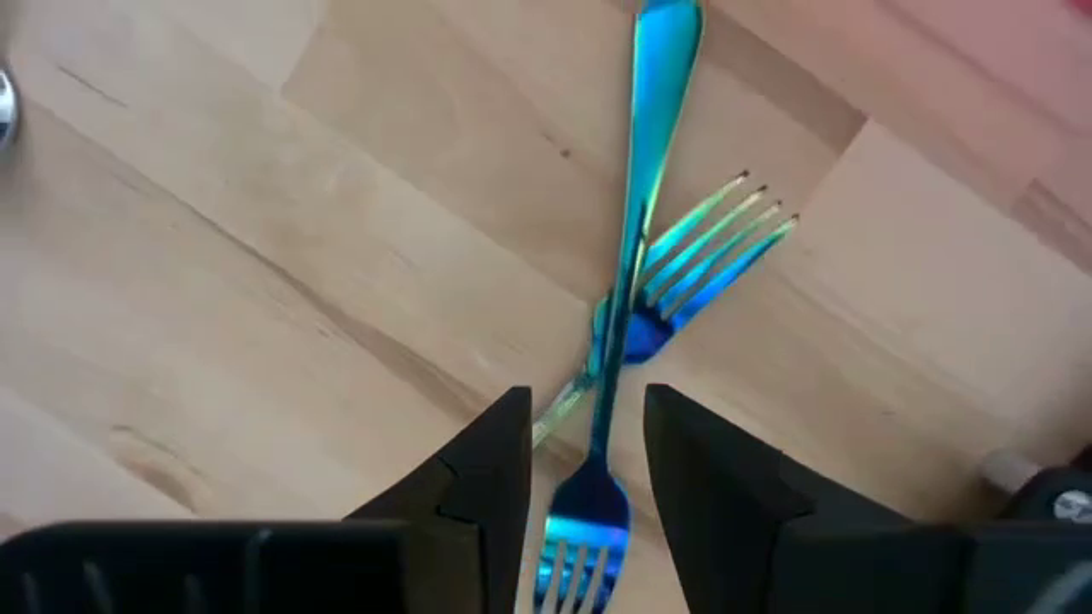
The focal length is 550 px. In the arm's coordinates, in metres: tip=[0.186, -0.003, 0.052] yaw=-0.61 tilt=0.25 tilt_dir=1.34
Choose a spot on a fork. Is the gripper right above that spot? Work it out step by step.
Fork: at (685, 280)
Going straight down, the gripper lands at: (594, 345)
Offset right in the picture ≈ 0.027 m
Offset up in the picture ≈ 0.021 m
Picture right, in the arm's axes = (cos(yaw), sin(yaw)) = (cos(-0.61), sin(-0.61)) = (0.820, -0.573)
Picture up, in the arm's axes = (-sin(yaw), cos(yaw)) = (0.573, 0.820)
Move = offset right · picture right + offset up · picture up = 0.027 · (0.820, -0.573) + 0.021 · (0.573, 0.820) = (0.034, 0.002) m
New position = tip + move = (0.186, -0.003) + (0.034, 0.002) = (0.220, -0.001) m
Length of the move = √(0.034² + 0.002²) = 0.034 m
Lined up (within 0.02 m)? 0.034 ≥ 0.02, so no
